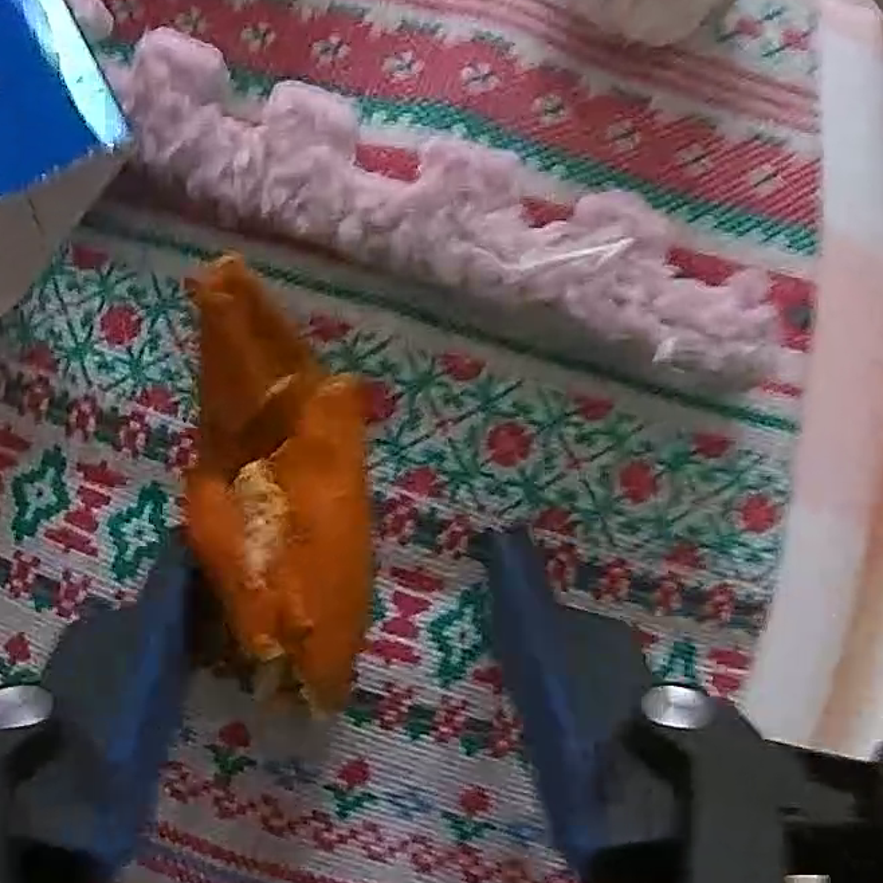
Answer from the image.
### Would light from a torch held at the orange peel have to travel right or left across the picture to reach the pink fuzzy strip?
right

### Rotating the picture 90 degrees counterclockwise, which would sit farther left, the orange peel or the pink fuzzy strip?
the pink fuzzy strip

### Would the orange peel be in the half of this photo touching the neighbouring image if the neighbour went on the left?
yes

### In a y-up frame laid over the photo, is the y component of the offset vector from the orange peel toward the pink fuzzy strip negative or positive?
positive

